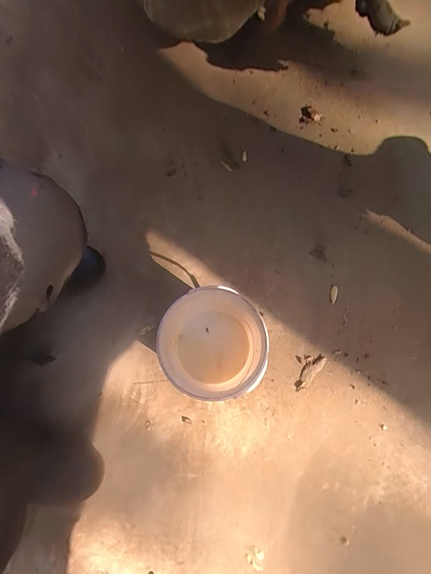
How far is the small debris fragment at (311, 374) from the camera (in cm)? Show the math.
Edge pixels: (323, 356), (296, 389)
True size ~ 8.0 cm
Apparent size = sqrt((323 - 296)**2 + (389 - 356)**2) = 43 px
Focal length ~ 320 px
Depth = focal length * true size / apparent size = 320 * 8.0 / 43 = 59.5 cm
